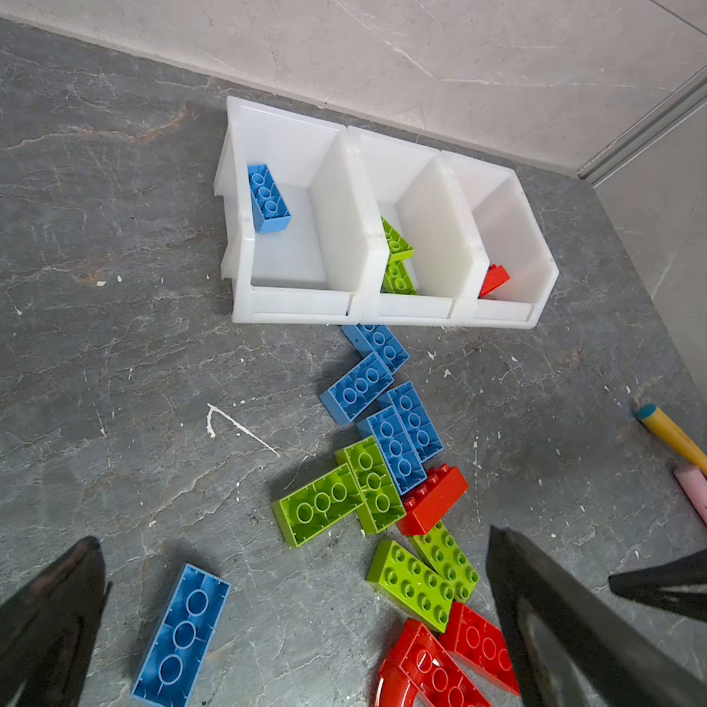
Prompt: Which way would a fan aimed from the blue brick at (399, 396) at the blue lego at (171, 664) push the air, right or left as seen by the camera?
Response: Left

Prompt: By the rule that equal-sized things look smaller with distance, which of two equal-sized objects at these positions would seem largest, the blue lego at (171, 664) or the blue brick at (399, 396)?
Response: The blue lego

Prompt: When swapping the blue brick at (399, 396) and the blue lego at (171, 664), which object travels toward the right of the frame: the blue lego at (171, 664) or the blue brick at (399, 396)?
Response: The blue lego

Prompt: Which would a tape measure from the camera show a smaller reading for, the blue lego at (171, 664) or the blue brick at (399, 396)?
Response: The blue lego

Prompt: If this photo were flipped upside down, would the blue lego at (171, 664) appear above the blue brick at (399, 396)?
Response: Yes

Prompt: If a plan requires the green lego at (411, 582) to be right of the gripper in the camera view, is that requirement met?
Response: Yes

